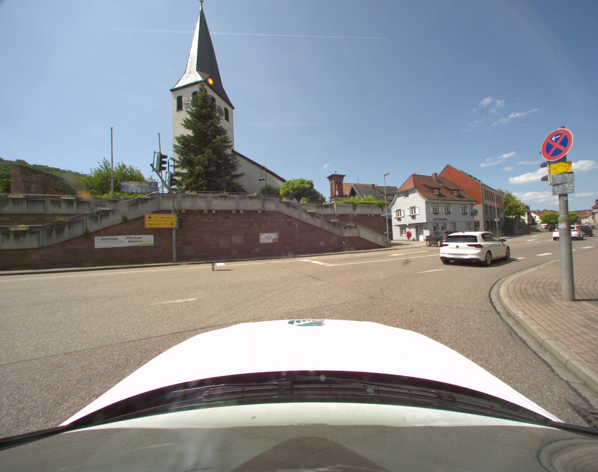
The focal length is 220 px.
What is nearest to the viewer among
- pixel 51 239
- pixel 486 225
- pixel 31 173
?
pixel 51 239

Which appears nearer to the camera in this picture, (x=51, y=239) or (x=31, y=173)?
(x=51, y=239)

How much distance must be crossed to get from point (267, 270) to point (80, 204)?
17879mm

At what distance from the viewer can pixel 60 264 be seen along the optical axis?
14920mm

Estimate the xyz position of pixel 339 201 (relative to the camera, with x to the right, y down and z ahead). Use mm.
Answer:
(4320, -3892, 26565)

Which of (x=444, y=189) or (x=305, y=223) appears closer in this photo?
(x=305, y=223)

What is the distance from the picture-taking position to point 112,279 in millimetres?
8913

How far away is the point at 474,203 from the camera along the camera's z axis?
40448 millimetres

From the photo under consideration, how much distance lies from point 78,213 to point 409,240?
1462 inches

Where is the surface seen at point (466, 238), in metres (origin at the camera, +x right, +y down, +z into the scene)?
(6.73, 0.16, 9.21)

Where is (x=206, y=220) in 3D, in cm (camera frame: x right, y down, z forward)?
(-795, -116, 1838)

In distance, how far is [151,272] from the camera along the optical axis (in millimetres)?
10498

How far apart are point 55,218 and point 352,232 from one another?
24858mm

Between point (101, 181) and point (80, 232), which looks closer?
point (80, 232)

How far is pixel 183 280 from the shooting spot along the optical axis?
26.8 feet

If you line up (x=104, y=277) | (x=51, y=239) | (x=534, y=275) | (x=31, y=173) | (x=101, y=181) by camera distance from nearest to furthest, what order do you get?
(x=534, y=275) < (x=104, y=277) < (x=51, y=239) < (x=31, y=173) < (x=101, y=181)

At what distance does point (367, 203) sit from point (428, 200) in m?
9.60

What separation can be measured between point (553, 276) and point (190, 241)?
1973 centimetres

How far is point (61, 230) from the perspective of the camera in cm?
1482

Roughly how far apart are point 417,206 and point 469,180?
58.2 ft

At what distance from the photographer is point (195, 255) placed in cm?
1794

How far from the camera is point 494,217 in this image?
43721 millimetres

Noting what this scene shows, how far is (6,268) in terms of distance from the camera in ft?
45.7
